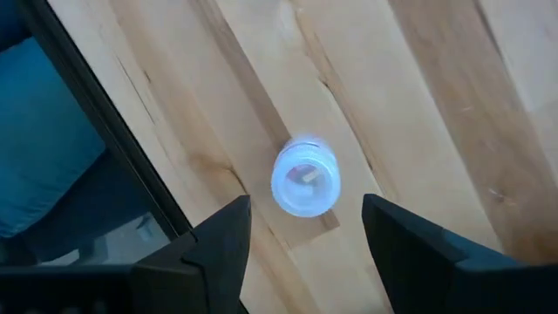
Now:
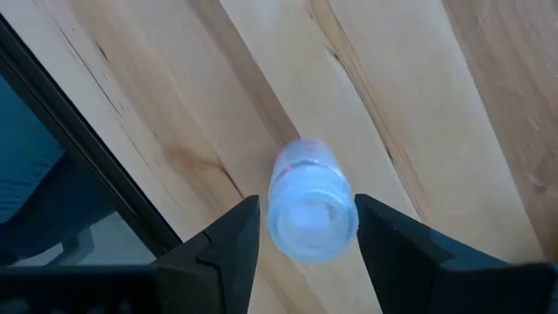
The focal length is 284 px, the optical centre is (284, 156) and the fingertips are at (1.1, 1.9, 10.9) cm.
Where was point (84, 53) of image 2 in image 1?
[134, 78]
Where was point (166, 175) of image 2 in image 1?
[188, 177]
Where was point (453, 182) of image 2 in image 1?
[424, 191]
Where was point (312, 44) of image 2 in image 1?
[307, 75]
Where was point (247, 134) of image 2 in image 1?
[252, 142]
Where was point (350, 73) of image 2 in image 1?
[337, 98]
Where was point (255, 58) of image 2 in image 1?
[262, 82]
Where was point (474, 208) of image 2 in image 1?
[443, 213]
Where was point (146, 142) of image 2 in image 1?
[174, 149]
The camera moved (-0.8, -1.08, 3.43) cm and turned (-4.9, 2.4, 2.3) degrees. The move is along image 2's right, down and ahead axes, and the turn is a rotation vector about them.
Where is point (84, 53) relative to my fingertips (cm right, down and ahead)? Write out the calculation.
In image 1: (134, 78)
Lens distortion: small
Corrected for the turn = (134, 78) rotated by (4.9, -2.4, -2.3) degrees = (110, 56)
Parallax in x = 110 - 84 = 26 px
Pixels from centre = 110 - 284 = -174 px
Depth = (focal length * move right - pixels from centre * move ahead) / parallax = (284 * (-0.8) - (-174) * 3.43) / 26 = (-227.2 - (-596.82)) / 26 = 369.62 / 26 = 14.2 cm
Right of the camera ~ -10.2 cm
Down from the camera ~ -5.2 cm
From the fingertips = (right, down, depth) - fingertips = (-10.2, -5.2, 14.2) - (1.1, 1.9, 10.9) = (-11.3, -7.1, 3.3) cm
Between the fingers? no
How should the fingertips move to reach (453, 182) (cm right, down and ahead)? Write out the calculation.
In image 1: (424, 191)
Lens distortion: small
Corrected for the turn = (424, 191) rotated by (4.9, -2.4, -2.3) degrees = (409, 161)
Parallax in x = 409 - 453 = -44 px
Pixels from centre = 409 - 284 = 125 px
Depth = (focal length * move right - pixels from centre * move ahead) / parallax = (284 * (-0.8) - 125 * 3.43) / (-44) = (-227.2 - 428.75) / (-44) = -655.95 / (-44) = 14.9 cm
Right of the camera = (x - centre x) * depth / focal length = (453 - 284) * 14.9 / 284 = 8.9 cm
Down from the camera = (y - centre y) * depth / focal length = (182 - 156) * 14.9 / 284 = 1.4 cm
From the fingertips = (right, down, depth) - fingertips = (8.9, 1.4, 14.9) - (1.1, 1.9, 10.9) = (7.8, -0.5, 4.0) cm
Between the fingers? no
